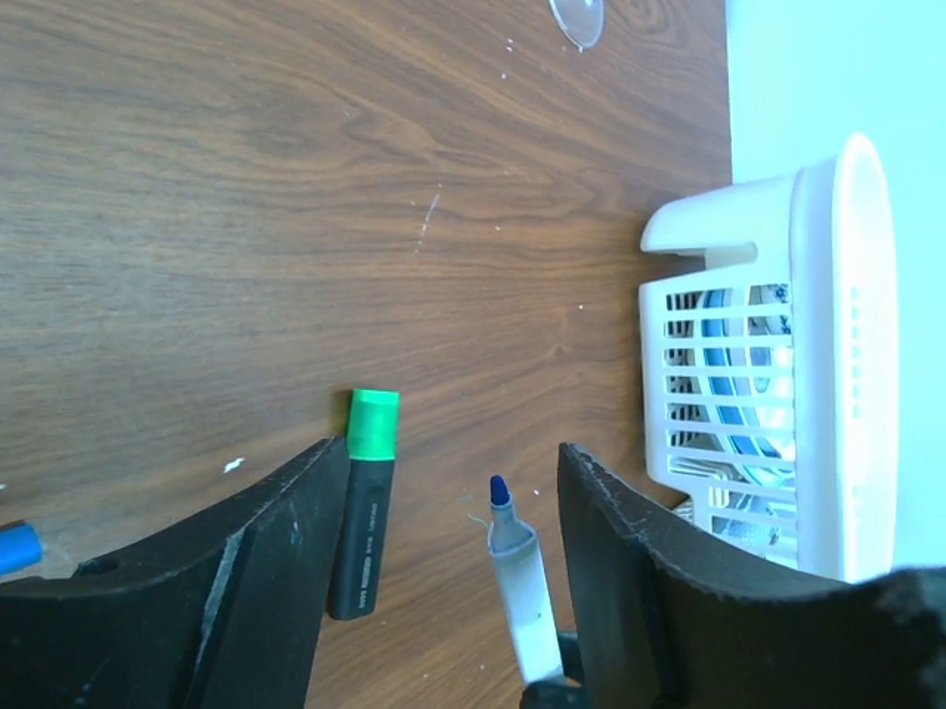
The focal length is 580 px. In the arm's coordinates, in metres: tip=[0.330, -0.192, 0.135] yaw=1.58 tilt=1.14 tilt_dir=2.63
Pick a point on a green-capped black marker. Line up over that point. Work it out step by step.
Green-capped black marker: at (373, 420)
Spot straight below the gripper: (230, 432)
Error right in the picture ≈ 0.059 m
Error up in the picture ≈ 0.003 m
Picture right, in the arm's axes = (cos(yaw), sin(yaw)) = (cos(1.58), sin(1.58)) = (-0.009, 1.000)
Picture up, in the arm's axes = (-sin(yaw), cos(yaw)) = (-1.000, -0.009)
Move = error right × picture right + error up × picture up = 0.059 × (-0.009, 1.000) + 0.003 × (-1.000, -0.009) = (-0.004, 0.059) m
Goal = tip + move = (0.330, -0.192) + (-0.004, 0.059) = (0.326, -0.133) m
Distance to move = √((-0.004)² + 0.059²) = 0.059 m
Already lined up (within 0.02 m)? 0.059 ≥ 0.02, so no
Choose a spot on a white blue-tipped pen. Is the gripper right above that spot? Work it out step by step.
White blue-tipped pen: at (513, 539)
Spot straight below the gripper: (230, 432)
Error right in the picture ≈ 0.003 m
Error up in the picture ≈ -0.020 m
Picture right, in the arm's axes = (cos(yaw), sin(yaw)) = (cos(1.58), sin(1.58)) = (-0.009, 1.000)
Picture up, in the arm's axes = (-sin(yaw), cos(yaw)) = (-1.000, -0.009)
Move = error right × picture right + error up × picture up = 0.003 × (-0.009, 1.000) + (-0.020) × (-1.000, -0.009) = (0.020, 0.003) m
Goal = tip + move = (0.330, -0.192) + (0.020, 0.003) = (0.350, -0.189) m
Distance to move = √(0.020² + 0.003²) = 0.02022 m
Lined up (within 0.02 m)? 0.02022 ≥ 0.02, so no
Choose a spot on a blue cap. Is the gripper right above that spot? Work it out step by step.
Blue cap: at (27, 554)
Spot straight below the gripper: (230, 432)
Error right in the picture ≈ -0.066 m
Error up in the picture ≈ -0.034 m
Picture right, in the arm's axes = (cos(yaw), sin(yaw)) = (cos(1.58), sin(1.58)) = (-0.009, 1.000)
Picture up, in the arm's axes = (-sin(yaw), cos(yaw)) = (-1.000, -0.009)
Move = error right × picture right + error up × picture up = -0.066 × (-0.009, 1.000) + (-0.034) × (-1.000, -0.009) = (0.035, -0.066) m
Goal = tip + move = (0.330, -0.192) + (0.035, -0.066) = (0.365, -0.258) m
Distance to move = √(0.035² + (-0.066)²) = 0.075 m
Lined up (within 0.02 m)? 0.075 ≥ 0.02, so no
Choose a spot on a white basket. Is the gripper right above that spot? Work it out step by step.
White basket: at (770, 346)
Spot straight below the gripper: (230, 432)
Error right in the picture ≈ 0.332 m
Error up in the picture ≈ 0.052 m
Picture right, in the arm's axes = (cos(yaw), sin(yaw)) = (cos(1.58), sin(1.58)) = (-0.009, 1.000)
Picture up, in the arm's axes = (-sin(yaw), cos(yaw)) = (-1.000, -0.009)
Move = error right × picture right + error up × picture up = 0.332 × (-0.009, 1.000) + 0.052 × (-1.000, -0.009) = (-0.055, 0.332) m
Goal = tip + move = (0.330, -0.192) + (-0.055, 0.332) = (0.275, 0.140) m
Distance to move = √((-0.055)² + 0.332²) = 0.337 m
Lined up (within 0.02 m)? 0.337 ≥ 0.02, so no
